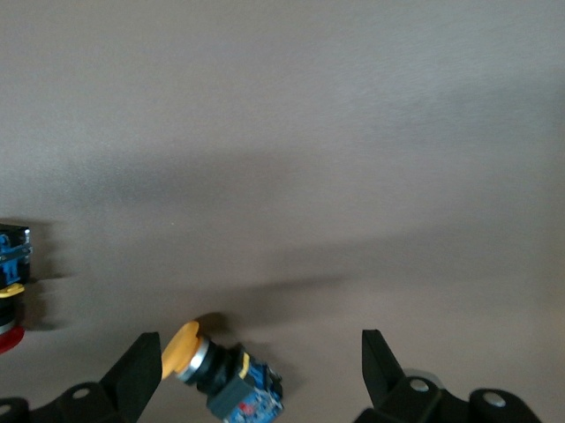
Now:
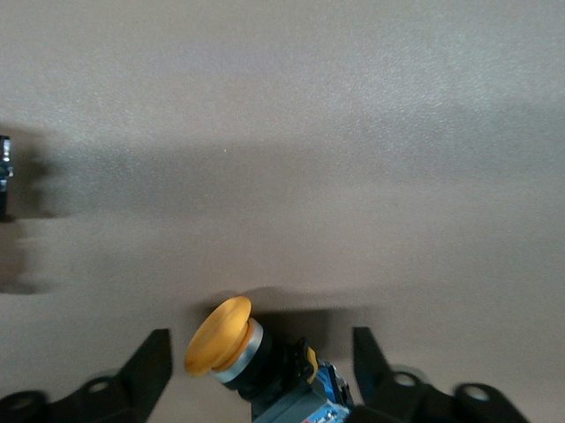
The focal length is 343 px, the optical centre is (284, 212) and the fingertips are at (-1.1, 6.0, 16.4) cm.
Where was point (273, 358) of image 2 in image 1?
[216, 362]
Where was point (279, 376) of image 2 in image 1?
[221, 374]
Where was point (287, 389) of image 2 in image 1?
[227, 383]
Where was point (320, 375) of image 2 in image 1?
[254, 372]
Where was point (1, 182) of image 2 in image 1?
[25, 257]
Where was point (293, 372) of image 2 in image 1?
[232, 370]
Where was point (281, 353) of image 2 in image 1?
[222, 358]
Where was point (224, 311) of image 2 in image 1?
[183, 332]
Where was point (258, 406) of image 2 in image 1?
[209, 397]
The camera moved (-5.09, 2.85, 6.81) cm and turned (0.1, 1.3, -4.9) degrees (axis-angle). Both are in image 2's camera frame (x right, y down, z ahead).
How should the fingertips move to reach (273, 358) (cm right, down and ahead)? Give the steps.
Same point in image 1: (216, 362)
Lens distortion: small
Without the rotation = (216, 362) rotated by (-0.1, -1.3, 4.9) degrees = (195, 357)
Shift in x = 195 - 273 = -78 px
Pixels from centre = 195 - 284 = -89 px
Depth = (focal length * move right - pixels from centre * move ahead) / shift = (343 * (-5.09) - (-89) * 6.81) / (-78) = (-1745.87 - (-606.09)) / (-78) = -1139.78 / (-78) = 14.6 cm
Right of the camera = (x - centre x) * depth / focal length = (273 - 284) * 14.6 / 343 = -0.5 cm
Down from the camera = (y - centre y) * depth / focal length = (358 - 212) * 14.6 / 343 = 6.2 cm
Offset = (right, down, depth) - fingertips = (-0.5, 6.2, 14.6) - (-1.1, 6.0, 16.4) = (0.6, 0.2, -1.8) cm
Would the fingertips close on that exact spot? yes
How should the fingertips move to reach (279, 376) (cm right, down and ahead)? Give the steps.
Same point in image 1: (221, 374)
Lens distortion: small
Without the rotation = (221, 374) rotated by (-0.1, -1.3, 4.9) degrees = (199, 369)
Shift in x = 199 - 279 = -80 px
Pixels from centre = 199 - 284 = -85 px
Depth = (focal length * move right - pixels from centre * move ahead) / shift = (343 * (-5.09) - (-85) * 6.81) / (-80) = (-1745.87 - (-578.85)) / (-80) = -1167.02 / (-80) = 14.6 cm
Right of the camera = (x - centre x) * depth / focal length = (279 - 284) * 14.6 / 343 = -0.2 cm
Down from the camera = (y - centre y) * depth / focal length = (376 - 212) * 14.6 / 343 = 7.0 cm
Offset = (right, down, depth) - fingertips = (-0.2, 7.0, 14.6) - (-1.1, 6.0, 16.4) = (0.9, 1.0, -1.8) cm
Would the fingertips close on that exact spot? yes
